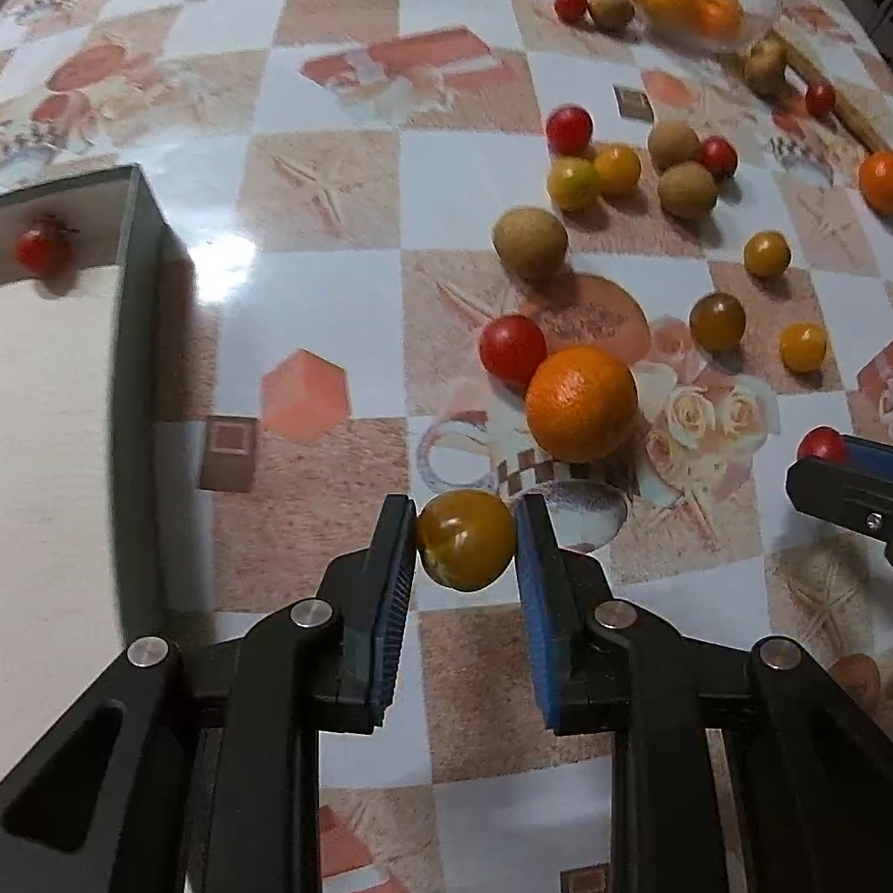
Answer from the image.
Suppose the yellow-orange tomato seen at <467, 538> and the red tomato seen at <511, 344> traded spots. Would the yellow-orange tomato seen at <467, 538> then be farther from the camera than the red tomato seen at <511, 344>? yes
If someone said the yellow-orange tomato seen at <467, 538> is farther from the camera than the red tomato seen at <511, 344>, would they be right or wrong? wrong
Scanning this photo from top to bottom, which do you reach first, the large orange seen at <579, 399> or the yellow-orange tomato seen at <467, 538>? the large orange
